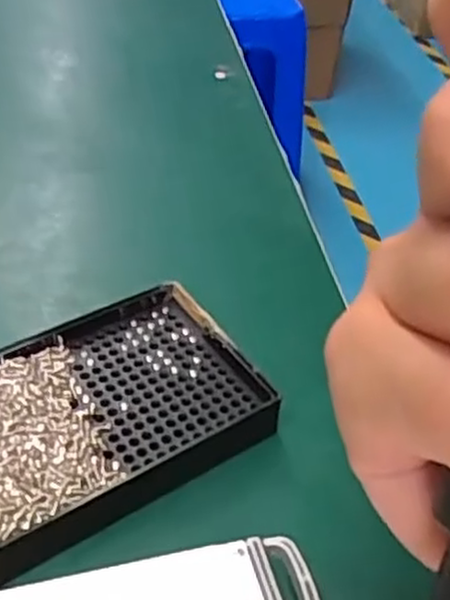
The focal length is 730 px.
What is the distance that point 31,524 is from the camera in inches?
10.36

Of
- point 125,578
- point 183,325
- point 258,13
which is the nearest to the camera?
point 125,578

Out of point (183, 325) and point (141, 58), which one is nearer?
point (183, 325)

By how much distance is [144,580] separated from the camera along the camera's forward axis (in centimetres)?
24.3

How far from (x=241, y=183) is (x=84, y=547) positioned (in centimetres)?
27.0

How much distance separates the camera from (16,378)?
31.3cm

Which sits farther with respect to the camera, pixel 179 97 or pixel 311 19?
pixel 311 19

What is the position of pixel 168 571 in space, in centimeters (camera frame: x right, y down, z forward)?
(-1.9, 9.2, 24.7)

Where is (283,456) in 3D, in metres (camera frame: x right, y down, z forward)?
(0.026, 0.068, 0.319)

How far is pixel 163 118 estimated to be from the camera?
53.4cm

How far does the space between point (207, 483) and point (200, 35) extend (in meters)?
0.46

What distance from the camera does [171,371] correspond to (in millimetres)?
332

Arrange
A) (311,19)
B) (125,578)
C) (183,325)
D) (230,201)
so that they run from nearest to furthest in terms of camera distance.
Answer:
1. (125,578)
2. (183,325)
3. (230,201)
4. (311,19)

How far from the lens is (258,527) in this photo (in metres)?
0.29

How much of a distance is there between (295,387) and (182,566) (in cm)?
12.3

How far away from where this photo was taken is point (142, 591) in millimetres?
239

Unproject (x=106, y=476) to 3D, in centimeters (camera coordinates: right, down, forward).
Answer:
(-4.7, 6.9, 28.6)

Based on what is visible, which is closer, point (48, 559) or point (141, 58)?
point (48, 559)

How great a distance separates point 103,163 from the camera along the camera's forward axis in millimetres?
479

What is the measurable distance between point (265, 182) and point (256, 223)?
0.139 feet

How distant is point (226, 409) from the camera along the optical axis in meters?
0.32

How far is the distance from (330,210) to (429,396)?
164.9 cm
